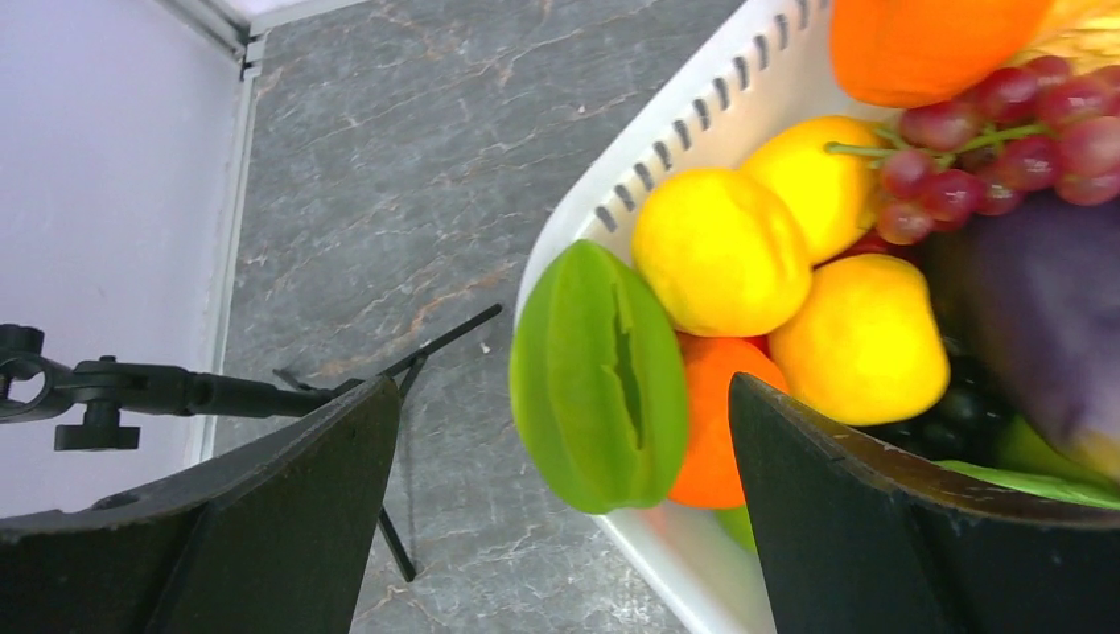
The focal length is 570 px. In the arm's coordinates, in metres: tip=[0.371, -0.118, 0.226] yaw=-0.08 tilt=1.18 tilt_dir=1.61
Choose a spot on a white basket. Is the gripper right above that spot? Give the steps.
White basket: at (752, 85)
Where the gripper would land: (594, 407)
Error right in the image ≈ 0.062 m
Error up in the image ≈ 0.138 m
Image right, in the arm's axes = (cos(yaw), sin(yaw)) = (cos(-0.08), sin(-0.08)) = (0.997, -0.080)
Image up, in the arm's axes = (-sin(yaw), cos(yaw)) = (0.080, 0.997)
Move = error right × image right + error up × image up = 0.062 × (0.997, -0.080) + 0.138 × (0.080, 0.997) = (0.073, 0.133) m
New position = tip + move = (0.371, -0.118) + (0.073, 0.133) = (0.444, 0.015) m
Distance to move = √(0.073² + 0.133²) = 0.152 m
Lined up (within 0.02 m)? 0.152 ≥ 0.02, so no
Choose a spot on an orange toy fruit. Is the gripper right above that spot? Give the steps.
Orange toy fruit: at (721, 357)
Where the gripper would land: (594, 407)
Error right in the image ≈ 0.040 m
Error up in the image ≈ 0.023 m
Image right, in the arm's axes = (cos(yaw), sin(yaw)) = (cos(-0.08), sin(-0.08)) = (0.997, -0.080)
Image up, in the arm's axes = (-sin(yaw), cos(yaw)) = (0.080, 0.997)
Move = error right × image right + error up × image up = 0.040 × (0.997, -0.080) + 0.023 × (0.080, 0.997) = (0.042, 0.020) m
New position = tip + move = (0.371, -0.118) + (0.042, 0.020) = (0.413, -0.098) m
Distance to move = √(0.042² + 0.020²) = 0.047 m
Lined up (within 0.02 m)? 0.047 ≥ 0.02, so no
